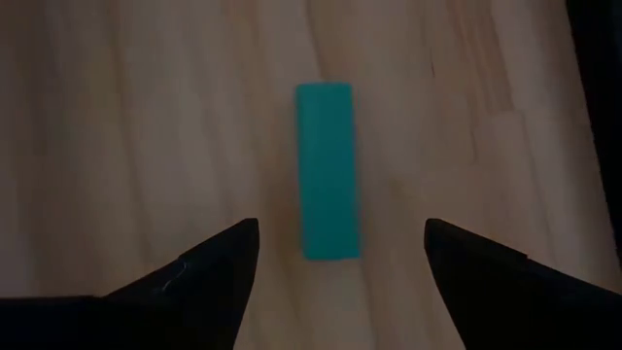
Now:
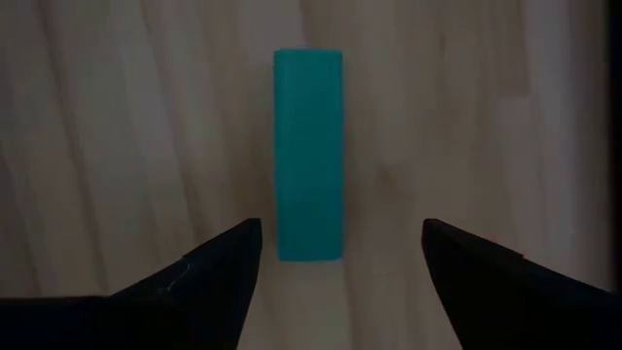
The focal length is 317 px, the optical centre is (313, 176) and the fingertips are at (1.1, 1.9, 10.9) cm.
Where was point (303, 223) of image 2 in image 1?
[322, 226]
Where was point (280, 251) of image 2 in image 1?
[303, 251]
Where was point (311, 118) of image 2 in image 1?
[328, 138]
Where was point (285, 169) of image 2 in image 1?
[307, 182]
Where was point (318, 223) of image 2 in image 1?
[335, 225]
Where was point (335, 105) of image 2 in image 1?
[348, 127]
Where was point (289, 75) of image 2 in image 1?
[309, 105]
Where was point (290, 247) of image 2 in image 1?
[311, 247]
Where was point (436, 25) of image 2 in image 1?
[428, 59]
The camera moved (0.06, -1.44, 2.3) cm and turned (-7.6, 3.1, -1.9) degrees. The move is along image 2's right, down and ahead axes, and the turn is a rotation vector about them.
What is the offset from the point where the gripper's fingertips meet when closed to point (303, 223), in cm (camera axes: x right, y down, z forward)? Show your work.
In image 1: (322, 226)
Lens distortion: small
Corrected for the turn = (322, 226) rotated by (7.6, -3.1, 1.9) degrees = (304, 184)
Disparity in y = 184 − 223 = -39 px
Pixels from centre = 184 − 176 = 8 px
Depth = (focal length × move down − pixels from centre × move ahead) / disparity = (317 × (-1.44) − 8 × 2.3) / (-39) = (-456.48 − 18.4) / (-39) = -474.88 / (-39) = 12.2 cm
Right of the camera = (x − centre x) × depth / focal length = (303 − 313) × 12.2 / 317 = -0.4 cm
Down from the camera = (y − centre y) × depth / focal length = (223 − 176) × 12.2 / 317 = 1.8 cm
Offset = (right, down, depth) − fingertips = (-0.4, 1.8, 12.2) − (1.1, 1.9, 10.9) = (-1.5, -0.1, 1.3) cm
If I closed now, would that point be between the fingertips? maybe
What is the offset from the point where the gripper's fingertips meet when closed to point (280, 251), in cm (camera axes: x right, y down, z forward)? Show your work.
In image 1: (303, 251)
Lens distortion: small
Corrected for the turn = (303, 251) rotated by (7.6, -3.1, 1.9) degrees = (284, 207)
Disparity in y = 207 − 251 = -44 px
Pixels from centre = 207 − 176 = 31 px
Depth = (focal length × move down − pixels from centre × move ahead) / disparity = (317 × (-1.44) − 31 × 2.3) / (-44) = (-456.48 − 71.3) / (-44) = -527.78 / (-44) = 12.0 cm
Right of the camera = (x − centre x) × depth / focal length = (280 − 313) × 12.0 / 317 = -1.2 cm
Down from the camera = (y − centre y) × depth / focal length = (251 − 176) × 12.0 / 317 = 2.8 cm
Offset = (right, down, depth) − fingertips = (-1.2, 2.8, 12.0) − (1.1, 1.9, 10.9) = (-2.3, 0.9, 1.1) cm
If I closed now, would that point be between the fingertips? maybe
